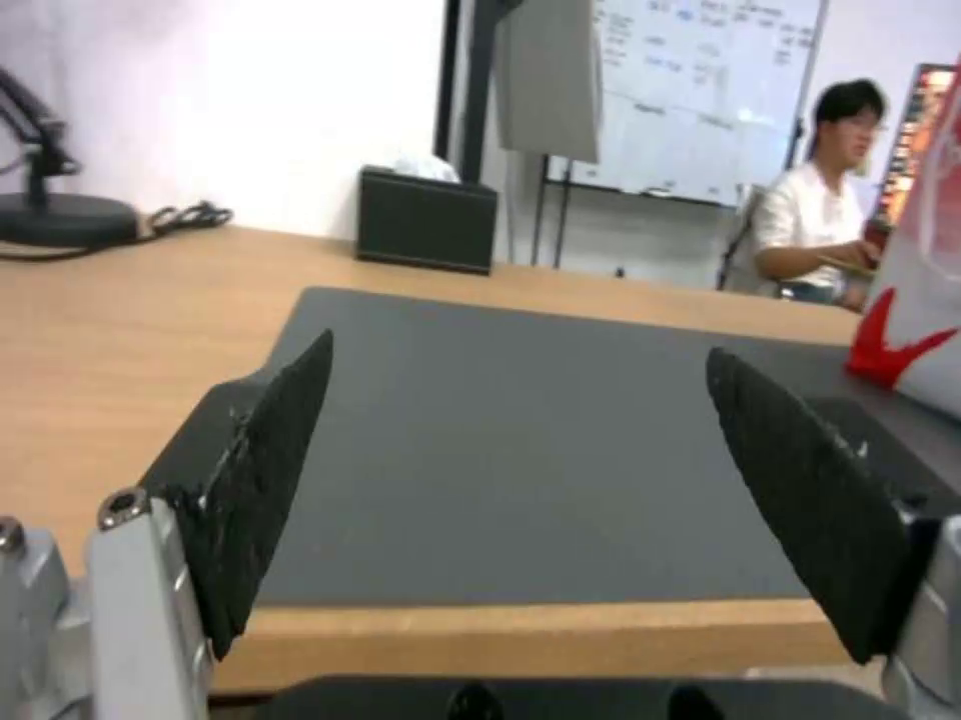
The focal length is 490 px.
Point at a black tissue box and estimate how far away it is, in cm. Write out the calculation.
Pixel: (425, 223)
Opposite edges: (359, 212), (495, 228)
Apparent size = √((495 − 359)² + (228 − 212)²) = 137 px
Actual size ≈ 19.9 cm
Depth = focal length × actual size / apparent size = 490 × 19.9 / 137 = 71.2 cm
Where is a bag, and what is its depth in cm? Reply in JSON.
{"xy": [906, 348], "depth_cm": 53.2}
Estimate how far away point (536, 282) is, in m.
0.770
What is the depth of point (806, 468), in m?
0.092
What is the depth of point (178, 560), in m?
0.073
